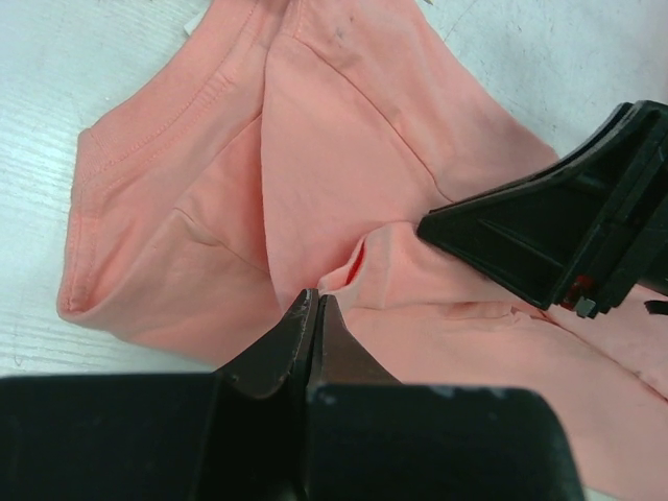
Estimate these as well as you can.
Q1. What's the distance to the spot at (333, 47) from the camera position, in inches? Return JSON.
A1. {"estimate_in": 9}

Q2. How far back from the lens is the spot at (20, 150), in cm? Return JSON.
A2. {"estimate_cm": 17}

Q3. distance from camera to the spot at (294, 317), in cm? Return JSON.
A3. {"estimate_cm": 11}

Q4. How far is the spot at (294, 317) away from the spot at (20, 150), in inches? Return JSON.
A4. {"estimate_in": 6}

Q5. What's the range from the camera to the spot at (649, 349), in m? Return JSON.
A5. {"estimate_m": 0.36}

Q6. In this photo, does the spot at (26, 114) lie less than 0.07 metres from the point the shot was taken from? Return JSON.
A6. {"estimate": false}

